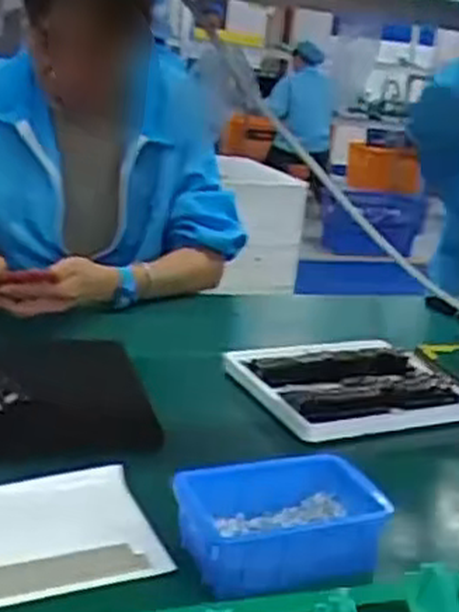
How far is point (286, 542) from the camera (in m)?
0.60
